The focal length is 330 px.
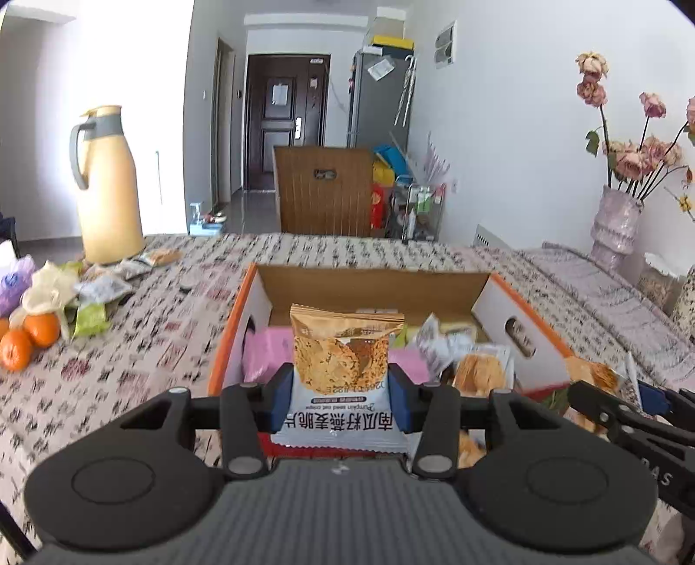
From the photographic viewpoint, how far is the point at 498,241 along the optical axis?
1384 millimetres

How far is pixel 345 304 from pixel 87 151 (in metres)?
0.543

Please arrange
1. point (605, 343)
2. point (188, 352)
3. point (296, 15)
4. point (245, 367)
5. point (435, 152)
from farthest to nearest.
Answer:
point (296, 15) → point (435, 152) → point (605, 343) → point (188, 352) → point (245, 367)

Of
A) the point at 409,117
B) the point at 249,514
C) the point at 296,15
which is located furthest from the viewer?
the point at 296,15

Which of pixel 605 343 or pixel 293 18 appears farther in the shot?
pixel 293 18

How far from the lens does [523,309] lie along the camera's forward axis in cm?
34.6

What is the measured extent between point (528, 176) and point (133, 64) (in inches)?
117.40

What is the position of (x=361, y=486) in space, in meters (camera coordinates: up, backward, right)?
(-0.037, -0.054, 0.004)

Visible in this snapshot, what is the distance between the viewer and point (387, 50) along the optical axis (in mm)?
2436

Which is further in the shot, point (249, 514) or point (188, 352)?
point (188, 352)

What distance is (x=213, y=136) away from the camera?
3.047m

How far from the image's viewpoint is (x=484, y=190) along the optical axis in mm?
1498

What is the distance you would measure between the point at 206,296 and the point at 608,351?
24.60 inches

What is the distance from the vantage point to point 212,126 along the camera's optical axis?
2.979m

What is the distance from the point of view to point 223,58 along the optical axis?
296.6 centimetres

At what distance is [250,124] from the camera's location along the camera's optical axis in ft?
13.359

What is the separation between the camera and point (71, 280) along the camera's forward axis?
356mm

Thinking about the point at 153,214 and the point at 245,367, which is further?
the point at 153,214

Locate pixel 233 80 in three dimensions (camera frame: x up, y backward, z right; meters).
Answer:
(2.628, -3.267, -1.354)

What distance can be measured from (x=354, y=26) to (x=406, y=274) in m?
4.548

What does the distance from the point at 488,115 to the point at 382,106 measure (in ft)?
5.061

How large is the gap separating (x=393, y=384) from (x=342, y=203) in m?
1.150

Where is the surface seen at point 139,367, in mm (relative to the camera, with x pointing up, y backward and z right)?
(-84, -300, -222)
